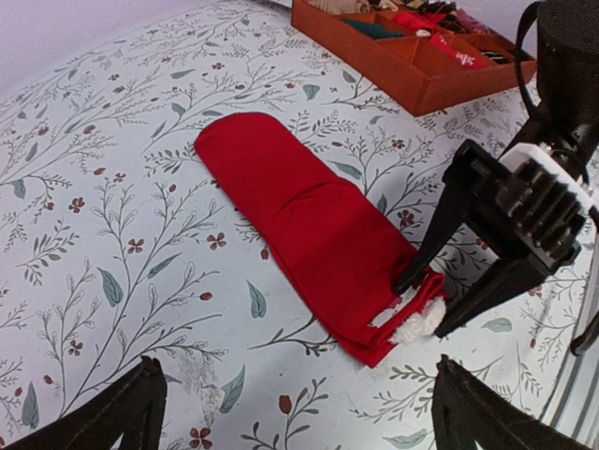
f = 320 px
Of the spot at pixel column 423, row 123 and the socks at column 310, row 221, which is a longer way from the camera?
the spot at pixel column 423, row 123
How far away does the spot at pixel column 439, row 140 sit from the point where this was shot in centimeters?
30.4 centimetres
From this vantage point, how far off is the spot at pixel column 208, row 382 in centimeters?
16.8 centimetres
